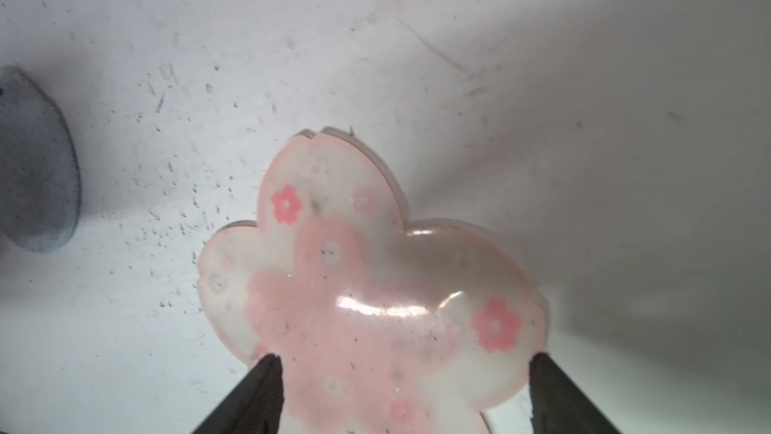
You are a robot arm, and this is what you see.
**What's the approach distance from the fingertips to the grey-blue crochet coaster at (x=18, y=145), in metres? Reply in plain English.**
Along the tool axis, the grey-blue crochet coaster at (x=18, y=145) sits beyond the tool tip by 0.122 m.

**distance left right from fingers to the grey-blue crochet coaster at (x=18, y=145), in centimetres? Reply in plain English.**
To be in line with the grey-blue crochet coaster at (x=18, y=145), the fingertips should slide 22.3 cm to the left.

